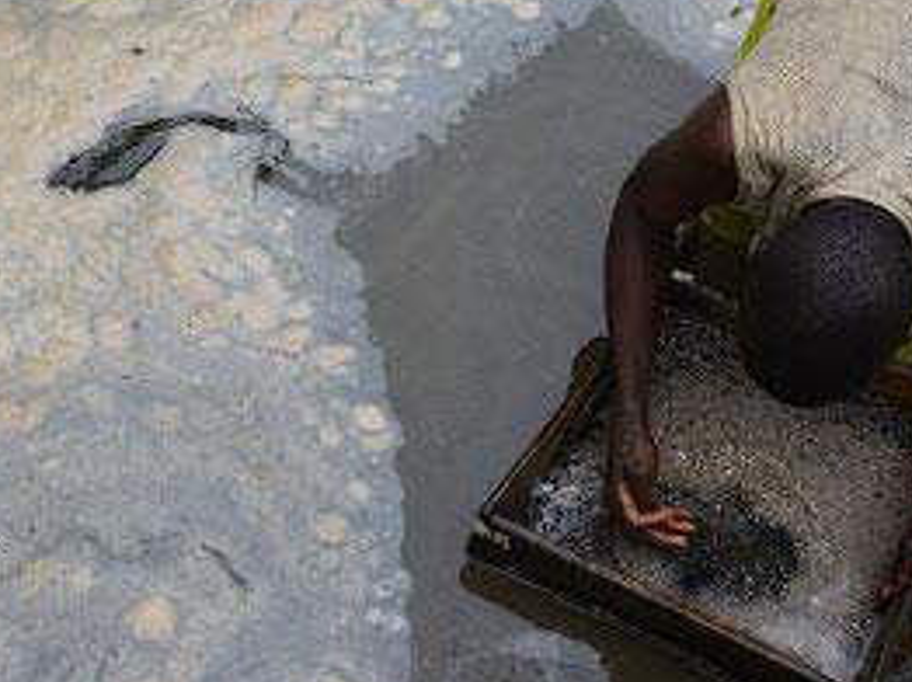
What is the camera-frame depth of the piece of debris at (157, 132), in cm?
248.4
